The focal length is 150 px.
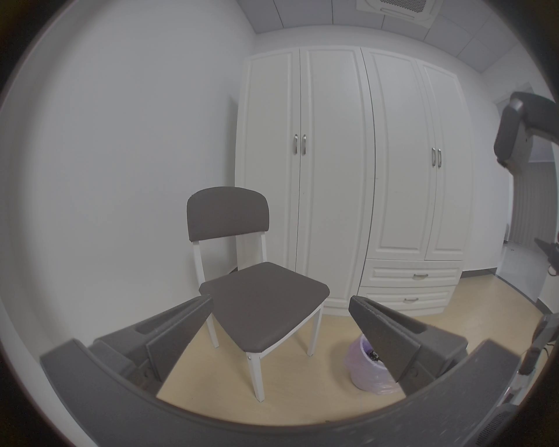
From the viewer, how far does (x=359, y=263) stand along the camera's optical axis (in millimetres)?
785

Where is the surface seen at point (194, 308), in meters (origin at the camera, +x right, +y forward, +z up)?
(-0.048, 0.072, -0.048)

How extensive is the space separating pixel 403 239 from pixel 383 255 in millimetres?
146

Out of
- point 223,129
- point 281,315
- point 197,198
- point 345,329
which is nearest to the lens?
point 281,315

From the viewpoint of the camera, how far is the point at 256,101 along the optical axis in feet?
2.49

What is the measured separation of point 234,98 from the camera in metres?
1.04

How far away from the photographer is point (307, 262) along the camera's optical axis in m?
0.86

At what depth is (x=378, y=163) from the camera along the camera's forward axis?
663 millimetres

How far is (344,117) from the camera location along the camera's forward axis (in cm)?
66.0

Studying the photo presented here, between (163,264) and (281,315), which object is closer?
(281,315)

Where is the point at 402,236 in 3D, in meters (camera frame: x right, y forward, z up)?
(0.689, 0.694, -0.070)

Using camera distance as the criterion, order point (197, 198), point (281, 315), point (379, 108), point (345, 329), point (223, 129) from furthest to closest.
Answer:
1. point (223, 129)
2. point (345, 329)
3. point (379, 108)
4. point (197, 198)
5. point (281, 315)

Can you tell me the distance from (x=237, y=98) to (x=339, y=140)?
40.52 inches

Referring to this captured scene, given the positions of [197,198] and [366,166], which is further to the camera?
[366,166]

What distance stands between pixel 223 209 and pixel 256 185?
337mm

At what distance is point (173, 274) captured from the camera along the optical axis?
0.72 meters

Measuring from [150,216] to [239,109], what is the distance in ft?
2.64

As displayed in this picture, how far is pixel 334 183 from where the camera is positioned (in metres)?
0.75

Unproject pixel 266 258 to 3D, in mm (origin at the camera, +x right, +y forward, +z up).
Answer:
(-68, 787, -182)

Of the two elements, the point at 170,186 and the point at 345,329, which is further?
the point at 345,329

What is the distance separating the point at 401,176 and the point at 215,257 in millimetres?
1309

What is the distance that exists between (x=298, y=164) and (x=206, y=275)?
3.096 feet

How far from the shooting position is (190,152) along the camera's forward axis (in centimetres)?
76.2
